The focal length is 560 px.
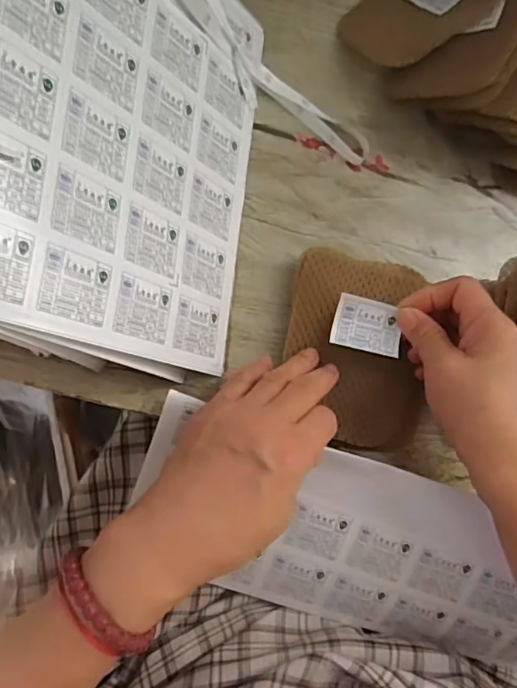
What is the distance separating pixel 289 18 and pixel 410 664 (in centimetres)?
46.5

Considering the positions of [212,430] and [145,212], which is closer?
[212,430]

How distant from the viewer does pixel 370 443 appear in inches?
14.48

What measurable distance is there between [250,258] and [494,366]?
0.179 m

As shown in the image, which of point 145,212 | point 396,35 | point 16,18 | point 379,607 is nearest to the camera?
point 16,18

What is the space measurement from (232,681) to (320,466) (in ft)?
0.454

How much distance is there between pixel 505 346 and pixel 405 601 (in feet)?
0.620

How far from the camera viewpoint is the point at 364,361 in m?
0.375

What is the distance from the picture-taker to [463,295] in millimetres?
341

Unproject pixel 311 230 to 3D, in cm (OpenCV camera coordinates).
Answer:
(3.9, -8.0, 40.8)

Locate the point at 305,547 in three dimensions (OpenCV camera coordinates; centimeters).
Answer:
(3.2, 13.7, 36.3)

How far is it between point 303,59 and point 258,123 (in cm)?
6.2

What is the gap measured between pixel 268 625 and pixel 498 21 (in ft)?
1.416

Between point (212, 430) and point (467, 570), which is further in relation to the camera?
point (467, 570)

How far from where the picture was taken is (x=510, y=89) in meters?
0.374

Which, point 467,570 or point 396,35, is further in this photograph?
point 396,35

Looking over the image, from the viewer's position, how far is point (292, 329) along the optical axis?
0.377 m

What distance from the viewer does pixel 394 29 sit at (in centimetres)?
41.4

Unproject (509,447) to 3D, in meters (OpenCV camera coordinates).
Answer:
(0.143, 0.060, 0.307)

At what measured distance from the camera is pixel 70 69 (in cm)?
29.5

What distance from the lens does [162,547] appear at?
0.888ft

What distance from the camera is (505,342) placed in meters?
0.317

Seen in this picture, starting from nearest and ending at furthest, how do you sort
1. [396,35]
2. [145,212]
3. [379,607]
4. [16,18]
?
[16,18], [145,212], [379,607], [396,35]
